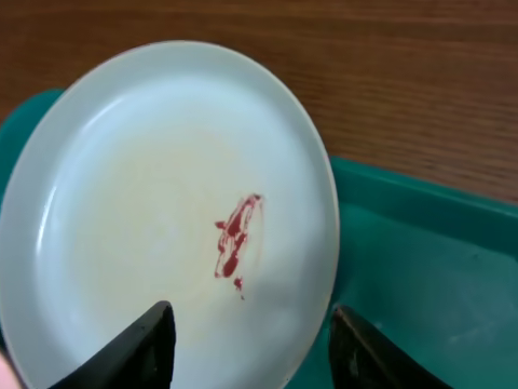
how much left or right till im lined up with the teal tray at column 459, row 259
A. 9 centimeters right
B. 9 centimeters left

A.

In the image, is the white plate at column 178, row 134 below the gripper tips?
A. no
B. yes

A.

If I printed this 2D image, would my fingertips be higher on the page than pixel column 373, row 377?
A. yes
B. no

A.

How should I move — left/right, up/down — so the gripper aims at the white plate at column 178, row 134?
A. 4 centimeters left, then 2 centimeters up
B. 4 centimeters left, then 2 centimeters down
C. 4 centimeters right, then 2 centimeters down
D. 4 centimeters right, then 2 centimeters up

A.

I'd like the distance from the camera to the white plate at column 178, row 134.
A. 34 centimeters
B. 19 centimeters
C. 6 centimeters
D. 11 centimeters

B.

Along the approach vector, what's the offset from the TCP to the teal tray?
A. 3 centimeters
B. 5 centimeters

B.

